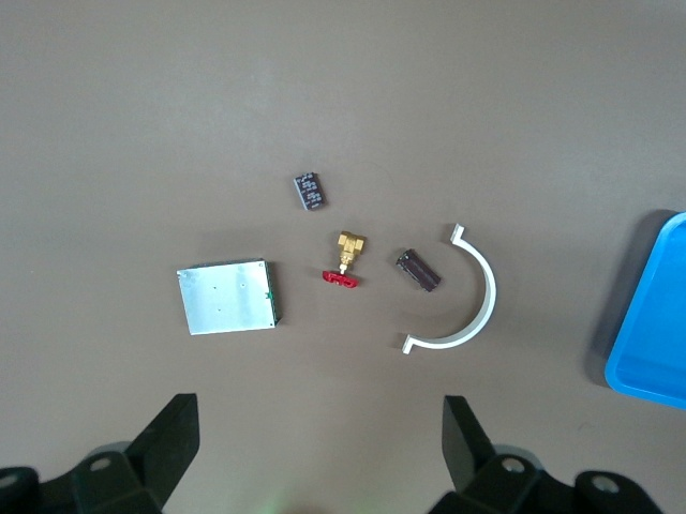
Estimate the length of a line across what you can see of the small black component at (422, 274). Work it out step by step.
Real span ≈ 6.5 cm
Opposite edges: (402, 254), (435, 287)
Span in pixels = sqrt((435 - 402)^2 + (287 - 254)^2) = 47 px
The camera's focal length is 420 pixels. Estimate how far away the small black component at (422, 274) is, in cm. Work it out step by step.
Depth = focal length * real span / span in pixels = 420 * 6.5 / 47 = 58.1 cm
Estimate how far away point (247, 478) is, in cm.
69.0
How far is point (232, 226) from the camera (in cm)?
60.6
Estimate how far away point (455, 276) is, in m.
0.596
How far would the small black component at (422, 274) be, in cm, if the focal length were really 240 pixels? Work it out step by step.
Depth = focal length * real span / span in pixels = 240 * 6.5 / 47 = 33.2 cm
